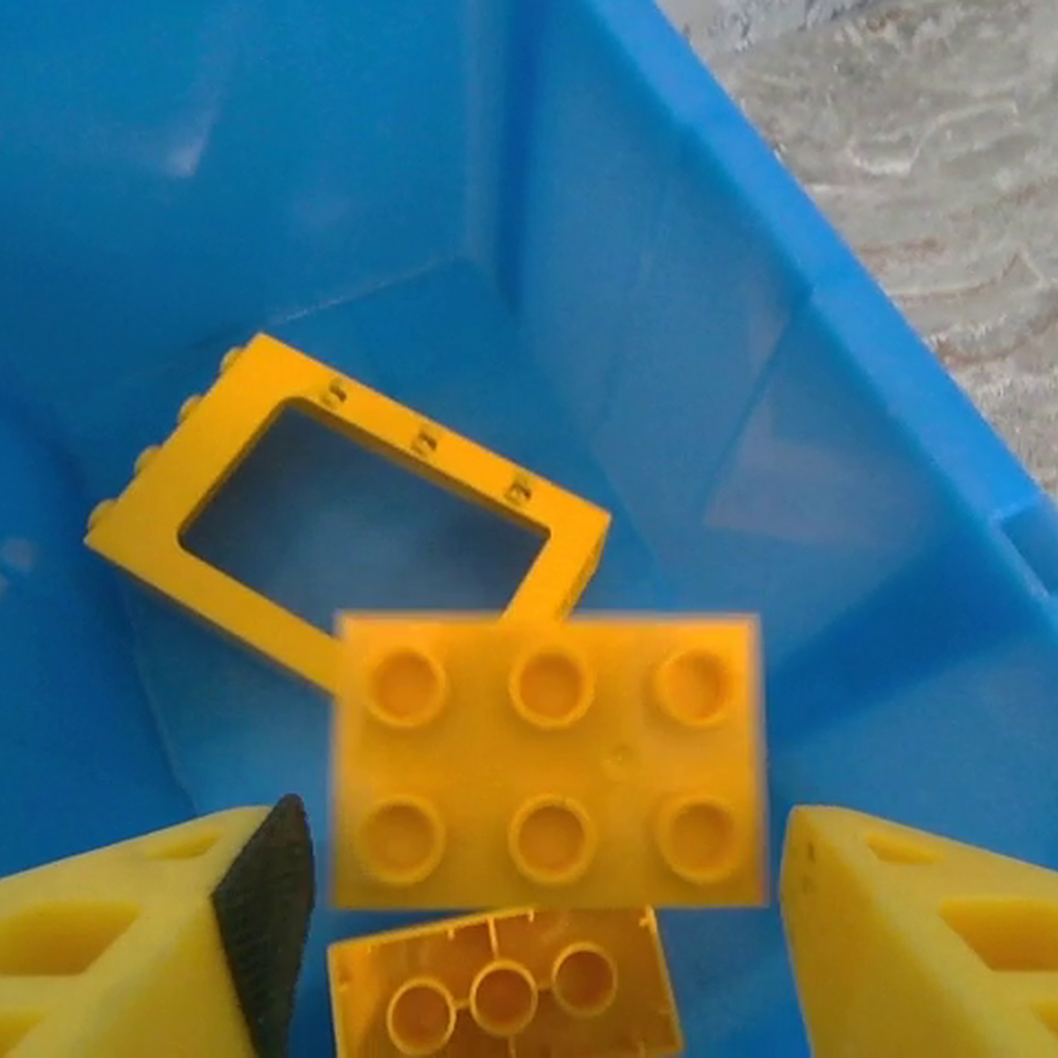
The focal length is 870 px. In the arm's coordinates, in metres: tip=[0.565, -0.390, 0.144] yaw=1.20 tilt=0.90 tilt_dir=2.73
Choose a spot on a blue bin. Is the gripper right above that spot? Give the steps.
Blue bin: at (508, 210)
Where the gripper would land: (538, 855)
Offset right in the image ≈ -0.005 m
Offset up in the image ≈ 0.161 m
Image right, in the arm's axes = (cos(yaw), sin(yaw)) = (cos(1.20), sin(1.20)) = (0.362, 0.932)
Image up, in the arm's axes = (-sin(yaw), cos(yaw)) = (-0.932, 0.362)
Move = offset right * image right + offset up * image up = -0.005 * (0.362, 0.932) + 0.161 * (-0.932, 0.362) = (-0.152, 0.054) m
Target = tip + move = (0.565, -0.390) + (-0.152, 0.054) = (0.413, -0.336) m
Distance to move = sqrt((-0.152)^2 + 0.054^2) = 0.161 m
Lined up (within 0.02 m)? 0.161 >= 0.02, so no
